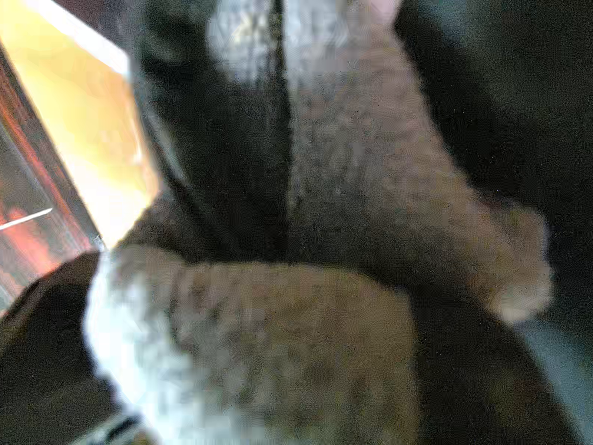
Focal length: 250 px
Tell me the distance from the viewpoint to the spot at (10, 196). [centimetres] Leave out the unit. 40.8
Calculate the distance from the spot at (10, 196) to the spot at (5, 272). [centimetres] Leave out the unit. 13.4
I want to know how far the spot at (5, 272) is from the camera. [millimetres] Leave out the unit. 442
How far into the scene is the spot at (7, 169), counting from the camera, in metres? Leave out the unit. 0.394
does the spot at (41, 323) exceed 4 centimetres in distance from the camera Yes.
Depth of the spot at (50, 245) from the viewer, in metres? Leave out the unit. 0.475
